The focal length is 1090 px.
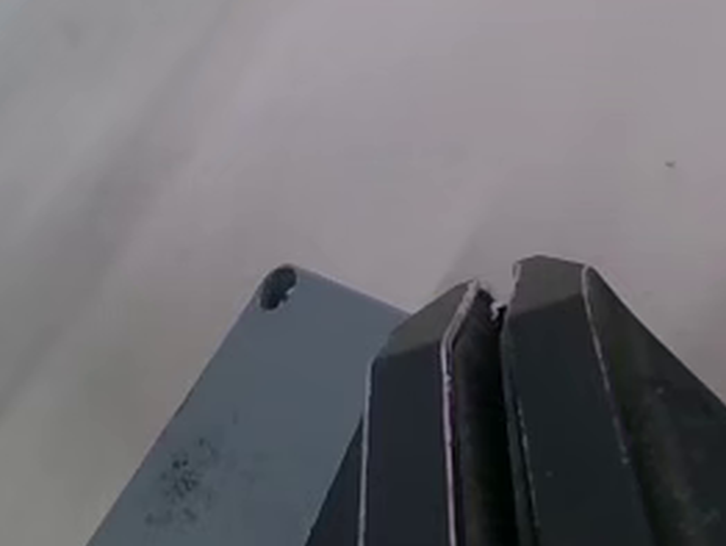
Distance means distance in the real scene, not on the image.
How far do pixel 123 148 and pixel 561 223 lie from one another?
0.159m

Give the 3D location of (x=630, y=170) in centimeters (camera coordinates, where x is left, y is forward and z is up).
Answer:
(-4.7, 19.0, 1.8)

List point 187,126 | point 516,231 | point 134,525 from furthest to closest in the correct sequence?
point 187,126
point 516,231
point 134,525

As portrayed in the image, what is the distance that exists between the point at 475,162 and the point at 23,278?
0.154 metres

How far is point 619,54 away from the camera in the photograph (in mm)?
210

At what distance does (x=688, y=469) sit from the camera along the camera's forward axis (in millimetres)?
65

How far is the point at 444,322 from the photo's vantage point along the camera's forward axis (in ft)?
0.288

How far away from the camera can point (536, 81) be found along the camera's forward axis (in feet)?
0.710

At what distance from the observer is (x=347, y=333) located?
0.142 metres

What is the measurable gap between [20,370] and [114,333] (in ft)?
0.124

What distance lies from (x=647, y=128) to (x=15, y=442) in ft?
0.554

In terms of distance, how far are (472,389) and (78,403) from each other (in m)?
0.197

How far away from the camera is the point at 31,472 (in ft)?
0.849

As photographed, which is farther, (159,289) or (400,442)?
(159,289)

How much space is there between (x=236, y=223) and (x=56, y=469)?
6.9cm

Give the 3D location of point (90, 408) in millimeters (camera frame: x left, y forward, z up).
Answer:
(62, 255, -31)

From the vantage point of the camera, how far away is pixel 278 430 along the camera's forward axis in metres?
0.138

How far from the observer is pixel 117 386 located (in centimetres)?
25.2

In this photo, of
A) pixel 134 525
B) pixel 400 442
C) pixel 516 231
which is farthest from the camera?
pixel 516 231

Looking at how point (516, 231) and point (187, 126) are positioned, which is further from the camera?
point (187, 126)

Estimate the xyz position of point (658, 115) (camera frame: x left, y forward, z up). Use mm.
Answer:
(-54, 196, 29)

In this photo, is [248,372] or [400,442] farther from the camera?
[248,372]

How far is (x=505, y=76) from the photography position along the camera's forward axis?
222mm
